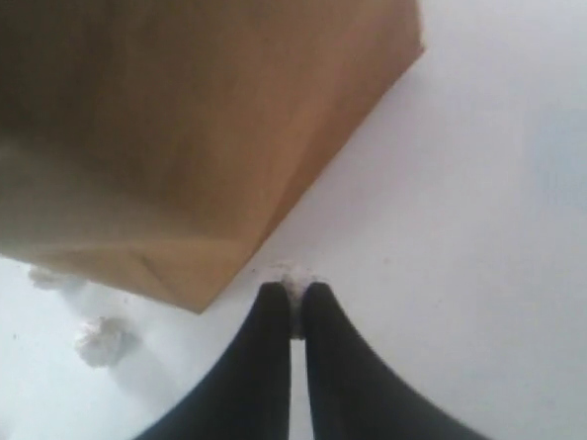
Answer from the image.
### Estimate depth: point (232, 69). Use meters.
0.113m

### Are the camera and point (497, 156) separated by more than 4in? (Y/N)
Y

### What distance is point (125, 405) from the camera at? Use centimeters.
20.1cm

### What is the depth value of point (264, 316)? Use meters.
0.101m

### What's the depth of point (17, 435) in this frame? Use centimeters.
20.7cm

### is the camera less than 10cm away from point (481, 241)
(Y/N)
N

